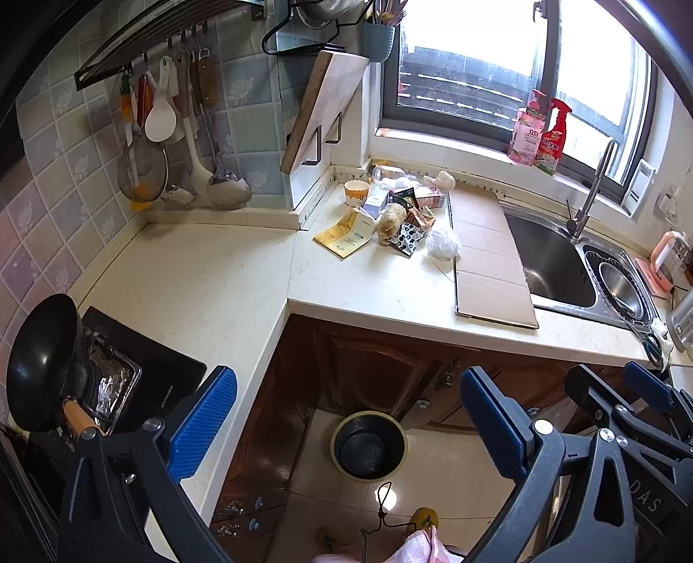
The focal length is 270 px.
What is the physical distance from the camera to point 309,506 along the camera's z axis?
0.75m

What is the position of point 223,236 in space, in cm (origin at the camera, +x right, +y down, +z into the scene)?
(-27.3, -12.9, 55.1)

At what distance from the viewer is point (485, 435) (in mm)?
80

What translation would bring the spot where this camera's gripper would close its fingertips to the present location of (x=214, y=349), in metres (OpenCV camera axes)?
(-0.199, 0.051, 0.240)

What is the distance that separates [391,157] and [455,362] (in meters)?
0.61

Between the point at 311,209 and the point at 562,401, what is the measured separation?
0.84 m

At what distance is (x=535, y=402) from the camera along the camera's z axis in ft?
1.84

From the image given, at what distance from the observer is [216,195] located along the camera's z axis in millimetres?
498

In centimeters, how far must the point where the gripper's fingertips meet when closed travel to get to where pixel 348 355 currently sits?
43.8

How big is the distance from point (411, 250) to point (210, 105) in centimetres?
47.2

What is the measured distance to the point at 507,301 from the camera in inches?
16.38

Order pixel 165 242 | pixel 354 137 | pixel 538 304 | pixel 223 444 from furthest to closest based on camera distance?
1. pixel 354 137
2. pixel 165 242
3. pixel 538 304
4. pixel 223 444

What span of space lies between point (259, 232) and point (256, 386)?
0.34m

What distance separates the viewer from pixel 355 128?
0.60m

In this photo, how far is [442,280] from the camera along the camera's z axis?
1.502 ft

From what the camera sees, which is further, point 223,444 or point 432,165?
point 432,165

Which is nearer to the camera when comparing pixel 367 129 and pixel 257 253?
pixel 257 253

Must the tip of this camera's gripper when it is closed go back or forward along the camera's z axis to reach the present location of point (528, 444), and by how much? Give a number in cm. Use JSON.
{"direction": "back", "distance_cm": 7.4}

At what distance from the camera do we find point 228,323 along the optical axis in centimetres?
40.3

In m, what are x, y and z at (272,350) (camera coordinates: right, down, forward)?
(-0.114, 0.090, 0.406)

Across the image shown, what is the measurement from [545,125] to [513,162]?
7.49 inches

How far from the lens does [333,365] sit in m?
0.62

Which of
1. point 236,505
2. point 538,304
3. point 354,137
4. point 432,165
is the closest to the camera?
point 236,505

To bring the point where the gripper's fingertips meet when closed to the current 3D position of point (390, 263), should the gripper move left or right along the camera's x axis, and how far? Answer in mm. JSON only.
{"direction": "right", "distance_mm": 85}

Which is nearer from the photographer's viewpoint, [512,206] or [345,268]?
[345,268]

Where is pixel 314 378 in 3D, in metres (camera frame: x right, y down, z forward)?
(-0.086, 0.238, 0.726)

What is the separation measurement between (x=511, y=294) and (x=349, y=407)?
655 mm
